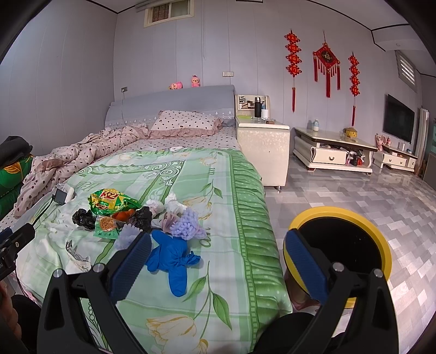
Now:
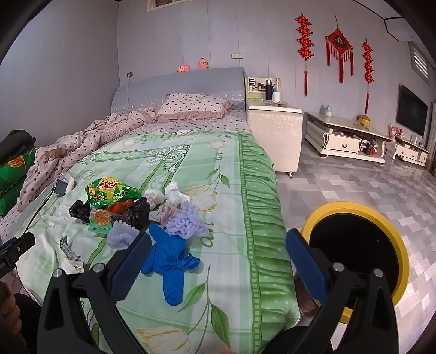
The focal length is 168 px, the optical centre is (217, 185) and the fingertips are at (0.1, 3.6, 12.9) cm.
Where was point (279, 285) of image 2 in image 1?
[270, 277]
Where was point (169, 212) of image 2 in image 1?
[171, 218]
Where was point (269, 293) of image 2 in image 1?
[262, 283]
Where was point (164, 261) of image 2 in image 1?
[169, 259]
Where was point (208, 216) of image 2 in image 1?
[205, 222]
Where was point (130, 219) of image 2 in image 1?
[135, 225]
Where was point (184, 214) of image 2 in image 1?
[186, 219]
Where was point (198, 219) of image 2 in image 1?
[197, 223]
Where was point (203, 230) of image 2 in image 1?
[202, 233]
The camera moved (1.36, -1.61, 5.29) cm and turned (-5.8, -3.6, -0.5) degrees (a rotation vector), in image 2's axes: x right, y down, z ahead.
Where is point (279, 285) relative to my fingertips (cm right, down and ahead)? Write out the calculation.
Match in image 1: (270, 277)
Lens distortion: too large to triangulate
Estimated depth: about 21.0 cm
Right of the camera: about 9.5 cm
Down from the camera: about 15.2 cm
From the fingertips = (right, down, depth) - fingertips = (9.5, 15.2, 21.0) - (0.1, 3.6, 12.9) = (9.4, 11.6, 8.1) cm
Between the fingers? no
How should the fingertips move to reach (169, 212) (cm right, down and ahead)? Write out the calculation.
Match in image 1: (171, 218)
Lens distortion: too large to triangulate
Estimated depth: about 31.8 cm
Right of the camera: about -9.5 cm
Down from the camera: about 5.2 cm
From the fingertips = (right, down, depth) - fingertips = (-9.5, 5.2, 31.8) - (0.1, 3.6, 12.9) = (-9.6, 1.6, 18.9) cm
Between the fingers? no
